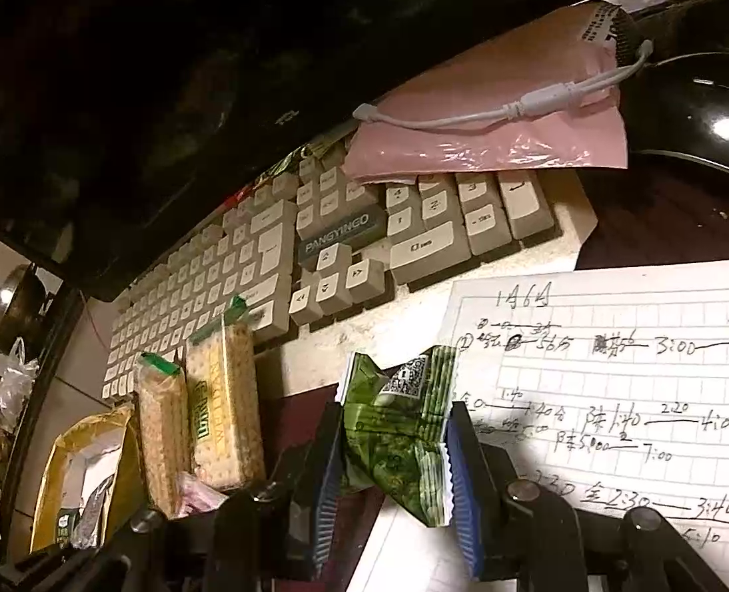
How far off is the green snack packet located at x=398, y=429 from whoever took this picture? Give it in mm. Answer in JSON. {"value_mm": 113}
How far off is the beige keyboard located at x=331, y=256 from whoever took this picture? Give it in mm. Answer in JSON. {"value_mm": 213}
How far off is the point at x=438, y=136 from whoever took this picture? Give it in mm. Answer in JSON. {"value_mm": 181}
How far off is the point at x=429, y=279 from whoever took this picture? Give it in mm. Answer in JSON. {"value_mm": 187}
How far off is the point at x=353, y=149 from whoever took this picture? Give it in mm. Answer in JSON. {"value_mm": 219}
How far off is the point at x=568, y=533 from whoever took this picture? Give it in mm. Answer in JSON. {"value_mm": 60}
